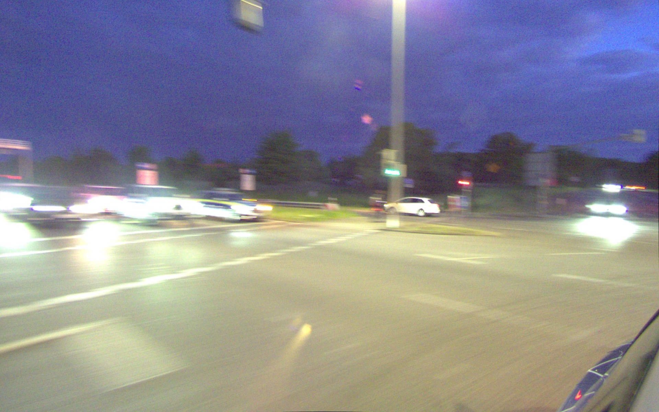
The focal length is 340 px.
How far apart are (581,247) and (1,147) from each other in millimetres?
93306

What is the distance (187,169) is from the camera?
61894 mm

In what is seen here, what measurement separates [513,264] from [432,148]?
38.4 metres

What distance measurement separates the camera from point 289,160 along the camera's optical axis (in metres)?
46.6

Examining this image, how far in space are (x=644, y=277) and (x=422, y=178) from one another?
40.0m

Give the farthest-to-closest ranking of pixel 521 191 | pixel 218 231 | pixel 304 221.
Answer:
pixel 521 191 > pixel 304 221 > pixel 218 231

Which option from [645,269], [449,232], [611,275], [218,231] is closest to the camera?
[611,275]

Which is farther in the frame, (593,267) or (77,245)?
(77,245)

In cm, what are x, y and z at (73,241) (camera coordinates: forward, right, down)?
(916, -677, 102)

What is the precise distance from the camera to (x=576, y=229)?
17079mm

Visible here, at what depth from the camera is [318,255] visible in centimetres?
812

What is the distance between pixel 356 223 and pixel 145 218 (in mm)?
9453

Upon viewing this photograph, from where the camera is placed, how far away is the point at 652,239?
44.2 feet

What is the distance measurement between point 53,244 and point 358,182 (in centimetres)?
4699

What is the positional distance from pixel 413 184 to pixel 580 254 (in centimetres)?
3730

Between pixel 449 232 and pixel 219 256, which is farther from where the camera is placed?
pixel 449 232

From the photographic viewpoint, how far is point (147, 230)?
471 inches

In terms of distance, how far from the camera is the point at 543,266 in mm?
7642

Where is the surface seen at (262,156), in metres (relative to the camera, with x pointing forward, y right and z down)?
(46.06, -8.53, -5.88)

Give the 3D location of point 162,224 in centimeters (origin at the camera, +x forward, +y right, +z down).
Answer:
(1442, -688, 90)

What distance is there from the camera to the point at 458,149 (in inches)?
2007

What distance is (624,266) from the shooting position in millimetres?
7814

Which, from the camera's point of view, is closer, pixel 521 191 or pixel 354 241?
pixel 354 241
